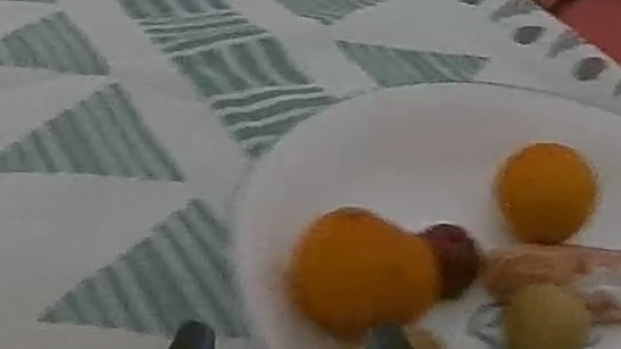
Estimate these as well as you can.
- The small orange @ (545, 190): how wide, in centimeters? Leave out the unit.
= 3.7
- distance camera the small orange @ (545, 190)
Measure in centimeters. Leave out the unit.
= 29.2
